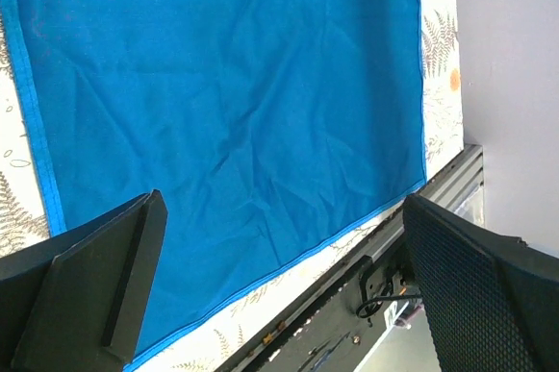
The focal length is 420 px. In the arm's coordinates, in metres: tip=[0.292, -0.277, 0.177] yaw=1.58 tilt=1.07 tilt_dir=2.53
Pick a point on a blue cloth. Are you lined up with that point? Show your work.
Blue cloth: pixel (212, 28)
Spot straight below the gripper: (95, 160)
Error right in the picture ≈ 0.089 m
Error up in the picture ≈ 0.094 m
Picture right, in the arm's axes = (cos(yaw), sin(yaw)) = (cos(1.58), sin(1.58)) = (-0.009, 1.000)
Picture up, in the arm's axes = (-sin(yaw), cos(yaw)) = (-1.000, -0.009)
Move = error right × picture right + error up × picture up = 0.089 × (-0.009, 1.000) + 0.094 × (-1.000, -0.009) = (-0.095, 0.088) m
New position = tip + move = (0.292, -0.277) + (-0.095, 0.088) = (0.197, -0.189) m
Length of the move = √((-0.095)² + 0.088²) = 0.129 m
Lined up (within 0.02 m)? 0.129 ≥ 0.02, so no
